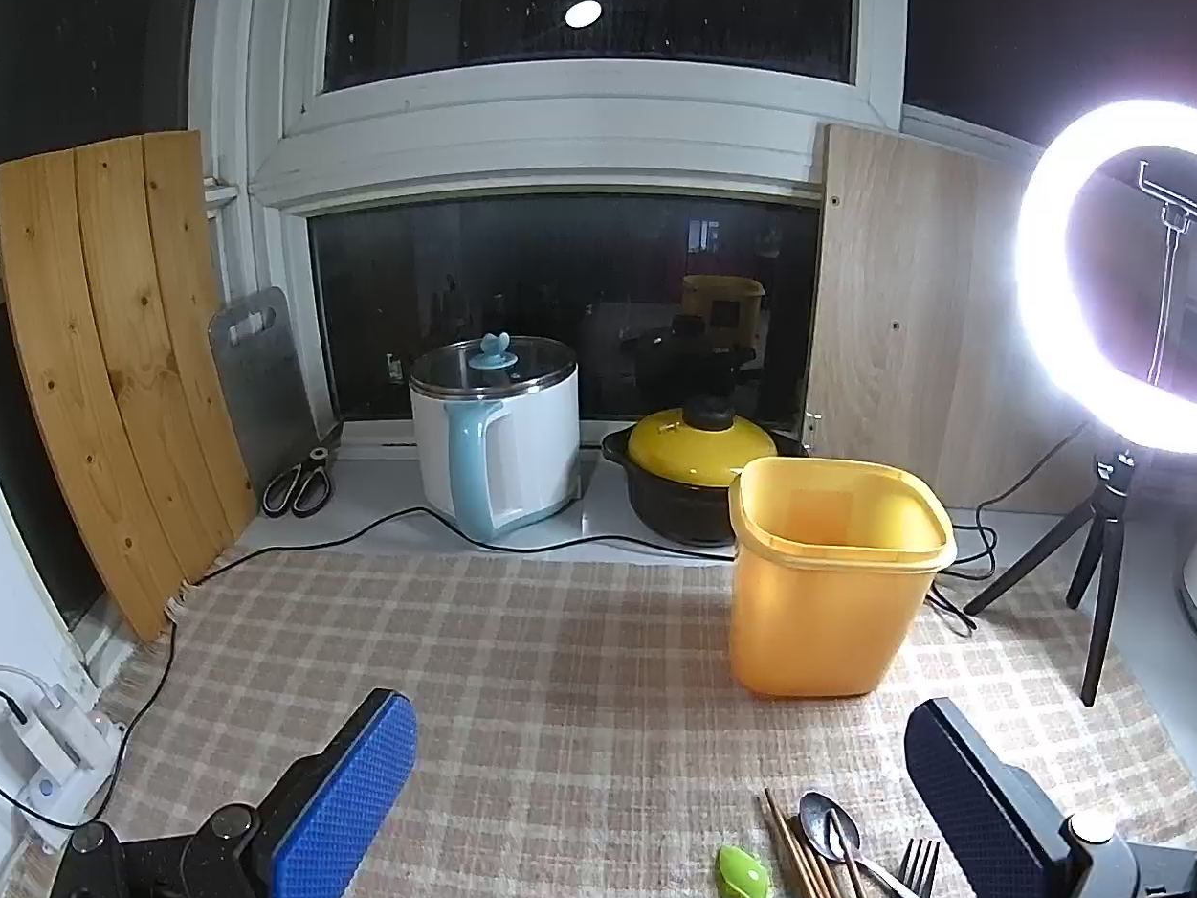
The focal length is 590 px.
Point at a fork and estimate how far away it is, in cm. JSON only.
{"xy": [917, 870], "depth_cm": 29.1}
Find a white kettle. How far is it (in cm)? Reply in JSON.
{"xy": [497, 403], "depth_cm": 48.5}
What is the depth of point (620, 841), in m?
0.313
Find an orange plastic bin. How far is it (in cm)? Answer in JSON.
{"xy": [799, 615], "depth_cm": 35.6}
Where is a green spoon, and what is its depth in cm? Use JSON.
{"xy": [741, 874], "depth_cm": 29.3}
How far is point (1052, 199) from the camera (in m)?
0.295
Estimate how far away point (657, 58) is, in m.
0.458
